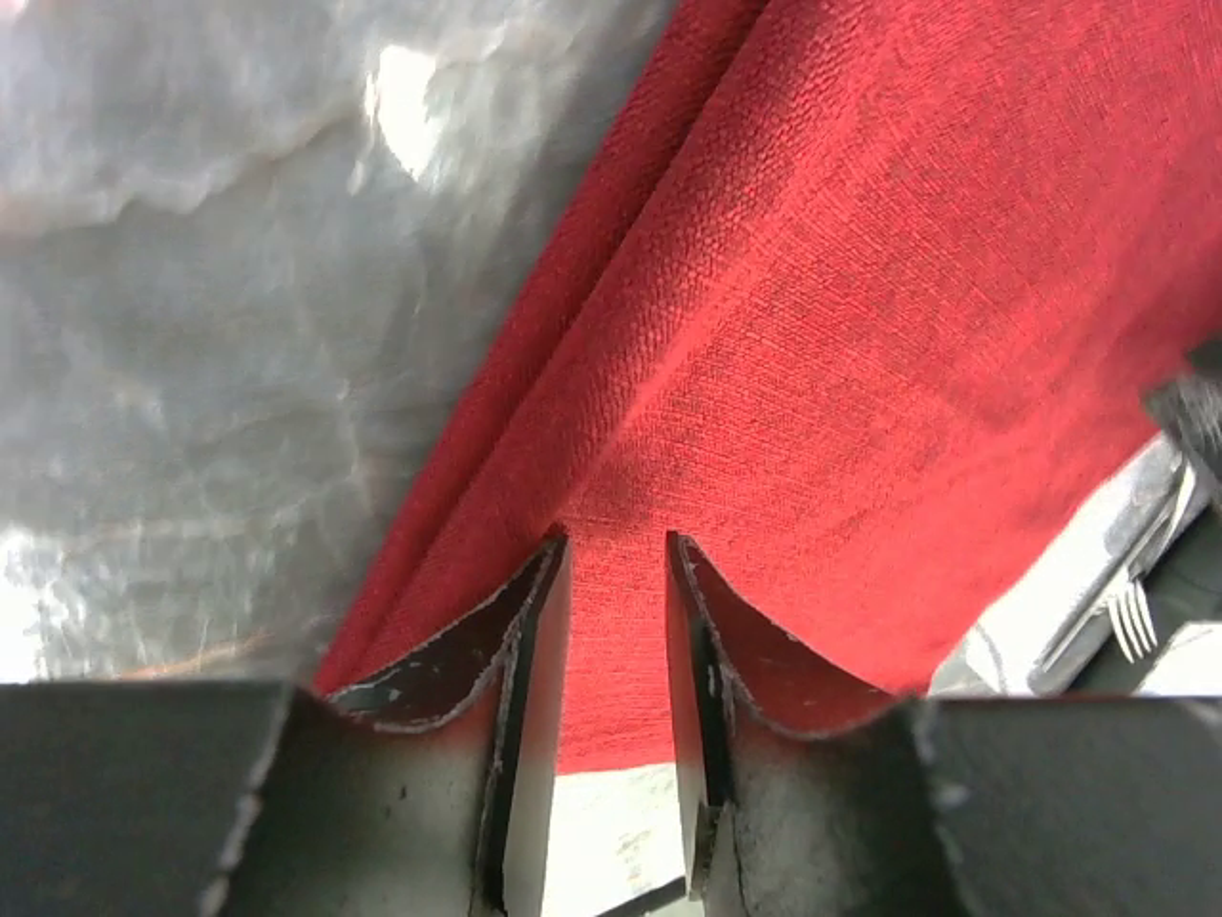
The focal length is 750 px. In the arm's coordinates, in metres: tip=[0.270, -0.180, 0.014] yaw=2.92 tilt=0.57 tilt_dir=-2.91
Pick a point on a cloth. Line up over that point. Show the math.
Cloth: at (875, 266)
Where the gripper would land: (600, 539)
Offset right in the picture ≈ 0.062 m
Offset up in the picture ≈ 0.046 m
Picture right, in the arm's axes = (cos(yaw), sin(yaw)) = (cos(2.92), sin(2.92)) = (-0.976, 0.220)
Picture up, in the arm's axes = (-sin(yaw), cos(yaw)) = (-0.220, -0.976)
Move = offset right × picture right + offset up × picture up = 0.062 × (-0.976, 0.220) + 0.046 × (-0.220, -0.976) = (-0.071, -0.031) m
New position = tip + move = (0.270, -0.180) + (-0.071, -0.031) = (0.199, -0.211) m
Length of the move = √((-0.071)² + (-0.031)²) = 0.077 m
Lined up before moving (within 0.02 m)? 0.077 ≥ 0.02, so no
